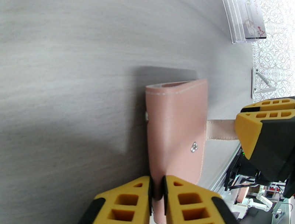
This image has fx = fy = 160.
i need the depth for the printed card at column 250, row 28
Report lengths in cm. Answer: Roughly 22.3 cm from the viewpoint.
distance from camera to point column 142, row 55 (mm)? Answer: The depth is 85 mm.
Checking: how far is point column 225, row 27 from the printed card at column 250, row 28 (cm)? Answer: My estimate is 8.1 cm.
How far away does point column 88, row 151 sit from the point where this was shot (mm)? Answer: I'd estimate 66 mm.
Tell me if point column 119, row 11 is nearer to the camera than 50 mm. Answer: No.
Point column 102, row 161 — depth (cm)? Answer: About 7.3 cm.
